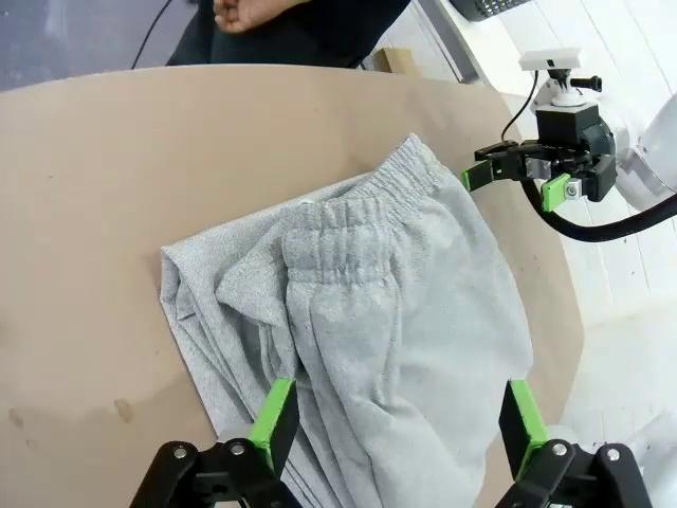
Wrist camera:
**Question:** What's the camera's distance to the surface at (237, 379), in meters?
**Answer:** 0.197 meters

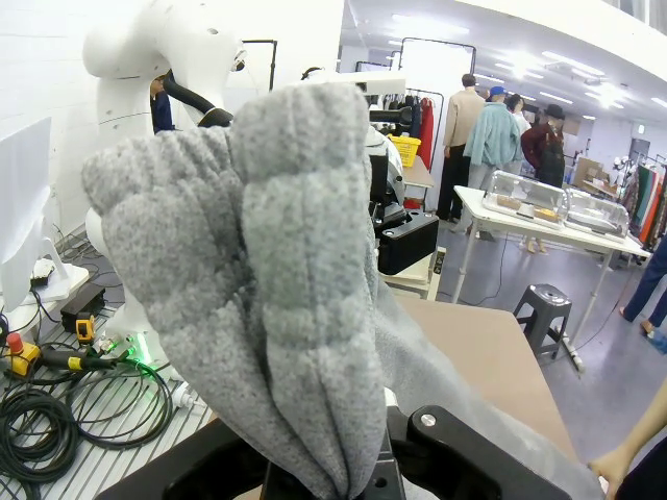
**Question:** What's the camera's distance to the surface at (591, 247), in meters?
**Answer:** 1.616 meters

